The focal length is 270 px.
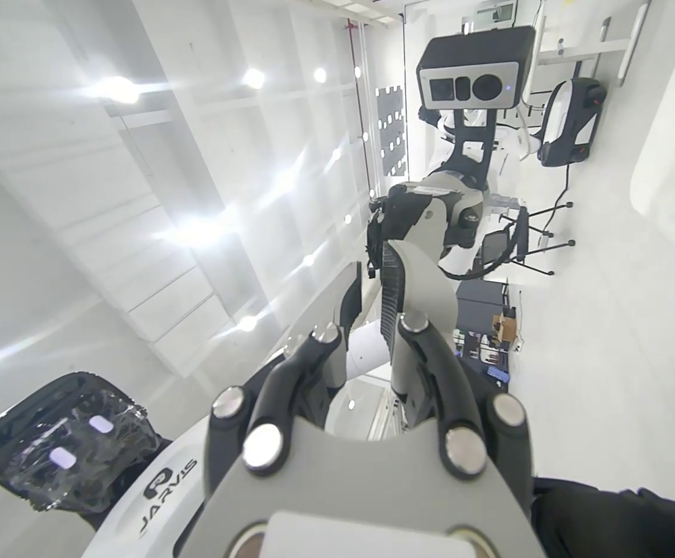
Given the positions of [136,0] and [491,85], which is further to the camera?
[136,0]

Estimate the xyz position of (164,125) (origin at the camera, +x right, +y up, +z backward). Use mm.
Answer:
(-2419, 2200, -3899)

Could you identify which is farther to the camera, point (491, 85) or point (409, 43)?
point (409, 43)

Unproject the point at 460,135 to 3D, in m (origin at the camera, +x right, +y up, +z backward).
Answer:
(0.106, 0.124, -0.207)

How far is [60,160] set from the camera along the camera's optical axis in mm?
3338

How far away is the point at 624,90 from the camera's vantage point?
1.517m

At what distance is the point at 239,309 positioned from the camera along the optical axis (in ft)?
17.074

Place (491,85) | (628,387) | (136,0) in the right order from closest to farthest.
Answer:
(491,85) → (628,387) → (136,0)

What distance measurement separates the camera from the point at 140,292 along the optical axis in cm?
410.1

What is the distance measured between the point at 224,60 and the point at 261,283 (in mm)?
3807

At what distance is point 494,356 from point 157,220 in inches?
224.47

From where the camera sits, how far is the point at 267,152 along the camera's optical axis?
5017mm

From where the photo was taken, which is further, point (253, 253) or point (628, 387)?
point (253, 253)

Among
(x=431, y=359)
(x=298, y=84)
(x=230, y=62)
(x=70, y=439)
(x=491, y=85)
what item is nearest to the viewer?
(x=431, y=359)

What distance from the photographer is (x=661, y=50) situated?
116.9cm

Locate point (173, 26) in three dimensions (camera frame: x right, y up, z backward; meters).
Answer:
(-2.267, 3.553, -3.734)

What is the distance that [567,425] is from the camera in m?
2.030

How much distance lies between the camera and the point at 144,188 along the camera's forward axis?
3.930 meters

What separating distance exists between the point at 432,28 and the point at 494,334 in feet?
21.503

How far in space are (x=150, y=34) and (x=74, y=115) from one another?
146.5cm

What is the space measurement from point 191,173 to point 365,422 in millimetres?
6256

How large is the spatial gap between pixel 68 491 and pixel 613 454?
229.8 cm

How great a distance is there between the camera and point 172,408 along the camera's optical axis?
15.149 ft
